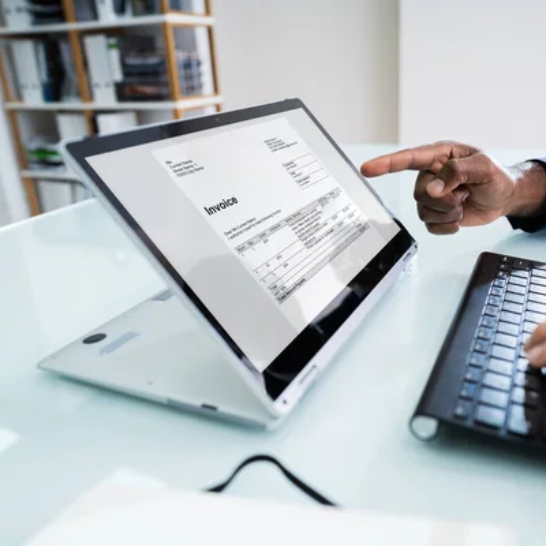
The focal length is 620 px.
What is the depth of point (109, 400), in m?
0.483
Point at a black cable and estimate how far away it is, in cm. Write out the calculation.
Pixel: (281, 468)
Edge pixels: (232, 471), (336, 505)
Size in the image = √((336 − 232)² + (505 − 471)²) = 109 px
Actual size ≈ 7.0 cm
Distance = focal length × actual size / size in the image = 620 × 7.0 / 109 = 39.8 cm
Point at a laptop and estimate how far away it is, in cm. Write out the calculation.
Pixel: (235, 260)
Edge pixels: (159, 401), (314, 118)
Size in the image = √((314 − 159)² + (401 − 118)²) = 323 px
Actual size ≈ 26.6 cm
Distance = focal length × actual size / size in the image = 620 × 26.6 / 323 = 51.1 cm
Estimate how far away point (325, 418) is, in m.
0.458
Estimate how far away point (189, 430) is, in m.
0.450
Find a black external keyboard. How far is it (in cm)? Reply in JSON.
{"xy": [522, 389], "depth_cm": 43.9}
